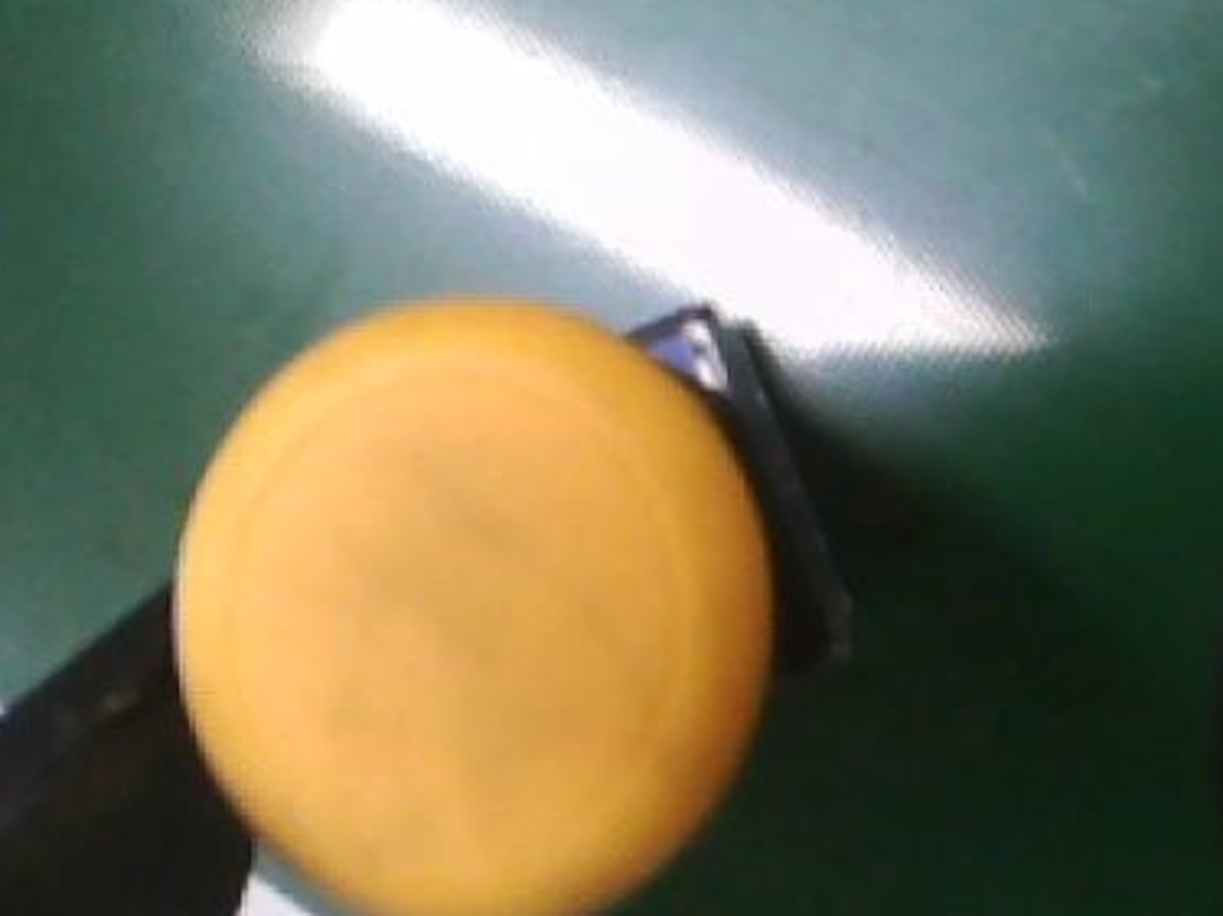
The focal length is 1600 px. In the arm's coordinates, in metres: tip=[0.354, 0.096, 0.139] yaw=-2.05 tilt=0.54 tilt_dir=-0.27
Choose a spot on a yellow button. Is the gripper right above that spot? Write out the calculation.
Yellow button: at (477, 607)
Spot straight below the gripper: (767, 693)
Gap right in the image ≈ -0.011 m
Gap up in the image ≈ 0.008 m
Image right, in the arm's axes = (cos(yaw), sin(yaw)) = (cos(-2.05), sin(-2.05)) = (-0.461, -0.887)
Image up, in the arm's axes = (-sin(yaw), cos(yaw)) = (0.887, -0.461)
Move = gap right × image right + gap up × image up = -0.011 × (-0.461, -0.887) + 0.008 × (0.887, -0.461) = (0.012, 0.006) m
New position = tip + move = (0.354, 0.096) + (0.012, 0.006) = (0.366, 0.102) m
Length of the move = √(0.012² + 0.006²) = 0.013 m
Lined up (within 0.02 m)? 0.013 < 0.02, so yes
